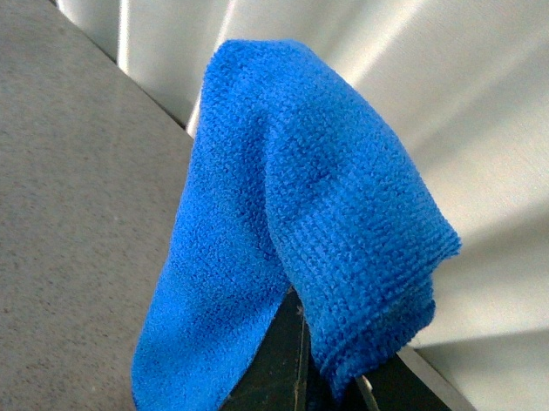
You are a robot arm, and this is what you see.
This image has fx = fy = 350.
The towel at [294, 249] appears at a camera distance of 2.9 inches.
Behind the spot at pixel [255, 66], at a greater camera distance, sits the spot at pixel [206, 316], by 1.1 inches.
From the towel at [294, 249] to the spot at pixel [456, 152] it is 12.7 inches.
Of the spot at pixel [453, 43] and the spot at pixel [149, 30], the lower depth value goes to the spot at pixel [453, 43].
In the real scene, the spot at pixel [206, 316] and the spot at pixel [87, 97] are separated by 21.0 inches, point to point.
